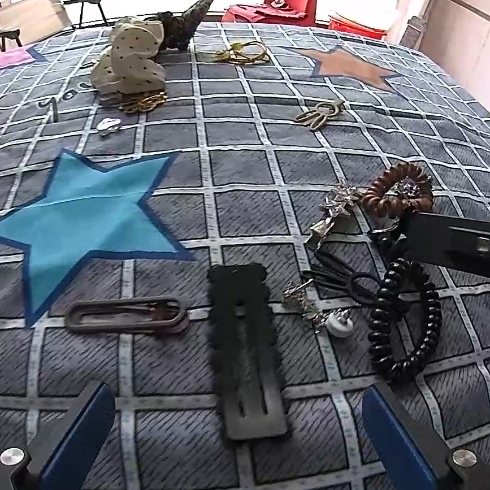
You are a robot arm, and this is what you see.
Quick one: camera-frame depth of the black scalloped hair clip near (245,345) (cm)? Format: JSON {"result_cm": 14.6}
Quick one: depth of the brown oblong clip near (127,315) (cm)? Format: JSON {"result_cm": 15.0}
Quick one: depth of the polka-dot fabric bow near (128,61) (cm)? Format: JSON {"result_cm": 23.3}
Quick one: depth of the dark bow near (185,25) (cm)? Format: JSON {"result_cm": 28.6}
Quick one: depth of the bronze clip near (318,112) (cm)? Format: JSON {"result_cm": 25.2}
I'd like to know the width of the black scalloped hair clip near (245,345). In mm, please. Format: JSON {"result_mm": 29}
